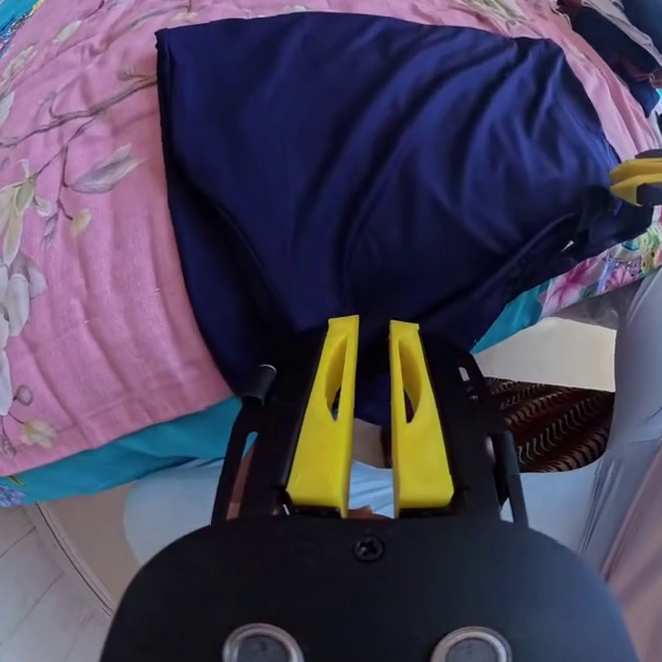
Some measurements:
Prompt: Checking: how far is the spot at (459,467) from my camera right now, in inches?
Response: Around 2.5 inches.

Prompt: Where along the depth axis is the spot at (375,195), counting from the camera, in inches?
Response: Around 7.1 inches.

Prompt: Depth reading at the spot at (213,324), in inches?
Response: Around 6.6 inches.

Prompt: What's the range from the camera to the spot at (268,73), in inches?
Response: Around 6.6 inches.

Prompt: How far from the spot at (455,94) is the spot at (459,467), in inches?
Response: Around 11.2 inches.

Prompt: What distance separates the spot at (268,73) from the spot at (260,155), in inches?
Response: Around 3.1 inches.

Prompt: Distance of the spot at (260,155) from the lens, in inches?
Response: Around 6.7 inches.

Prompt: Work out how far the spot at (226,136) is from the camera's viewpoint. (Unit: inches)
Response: Around 6.5 inches.

